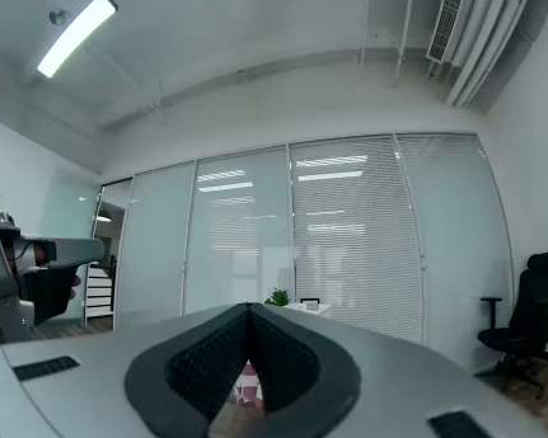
Q: Tell me how far into the scene the surface at (x=328, y=245) sits, measured from the camera.
A: It's about 1.62 metres away.
Q: I need to know if the plant at (x=279, y=300) is closer than 0.61 metres to the camera. Answer yes or no.
A: no
Q: I want the one farther from the camera, the surface at (x=394, y=224) or the surface at (x=135, y=125).
A: The surface at (x=135, y=125) is further away.
Q: Note to self: check how much farther the surface at (x=174, y=111) is from the camera than the surface at (x=410, y=100).
A: Around 0.79 metres deeper.
Q: I'm wondering how far the surface at (x=410, y=100) is from the surface at (x=249, y=43).
A: My estimate is 1.92 metres.
Q: How far back from the lens is the surface at (x=290, y=185)?
A: About 1.82 metres from the camera.
